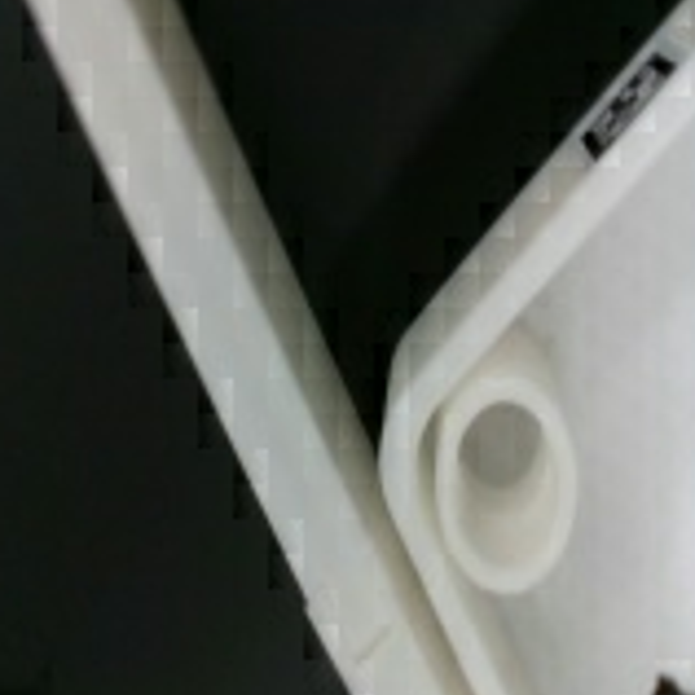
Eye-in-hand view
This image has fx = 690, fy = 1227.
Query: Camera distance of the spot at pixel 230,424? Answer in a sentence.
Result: From the viewpoint of this photo, the spot at pixel 230,424 is 18.0 cm away.
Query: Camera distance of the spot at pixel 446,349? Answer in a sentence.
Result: From the viewpoint of this photo, the spot at pixel 446,349 is 17.2 cm away.
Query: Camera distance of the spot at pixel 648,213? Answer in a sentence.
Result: From the viewpoint of this photo, the spot at pixel 648,213 is 18.4 cm away.
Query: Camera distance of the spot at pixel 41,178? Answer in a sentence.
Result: From the viewpoint of this photo, the spot at pixel 41,178 is 20.5 cm away.
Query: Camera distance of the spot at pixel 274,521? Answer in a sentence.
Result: From the viewpoint of this photo, the spot at pixel 274,521 is 18.4 cm away.
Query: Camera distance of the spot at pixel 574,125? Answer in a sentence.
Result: From the viewpoint of this photo, the spot at pixel 574,125 is 18.3 cm away.
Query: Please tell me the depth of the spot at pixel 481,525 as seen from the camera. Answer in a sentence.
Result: Looking through the camera, the spot at pixel 481,525 is about 19.0 cm away.
